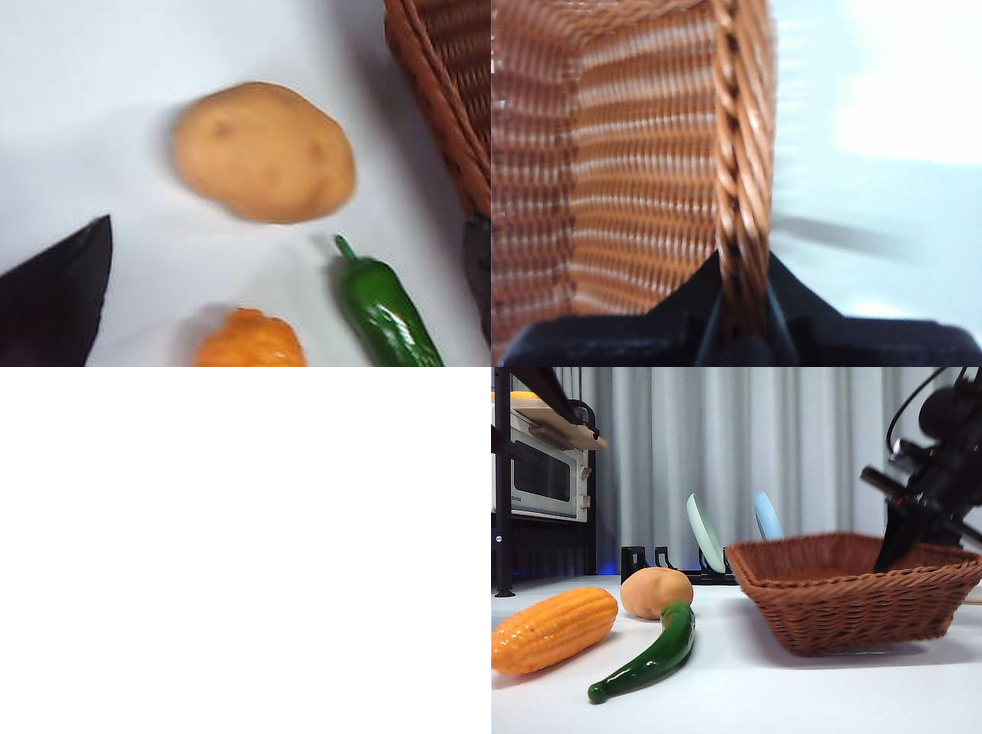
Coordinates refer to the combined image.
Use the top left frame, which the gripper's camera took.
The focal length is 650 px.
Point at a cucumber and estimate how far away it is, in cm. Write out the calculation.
Position in the image: (401, 341)
Endpoints: (373, 358), (425, 328)
Span in the image = √((425 - 373)² + (358 - 328)²) = 60 px
True span ≈ 2.9 cm
Distance from the camera = focal length × true span / span in the image = 650 × 2.9 / 60 = 31.4 cm
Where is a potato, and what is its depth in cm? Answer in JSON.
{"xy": [266, 152], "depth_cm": 29.6}
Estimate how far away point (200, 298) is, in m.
0.315
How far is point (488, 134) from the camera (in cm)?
40.7
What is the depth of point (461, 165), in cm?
32.2
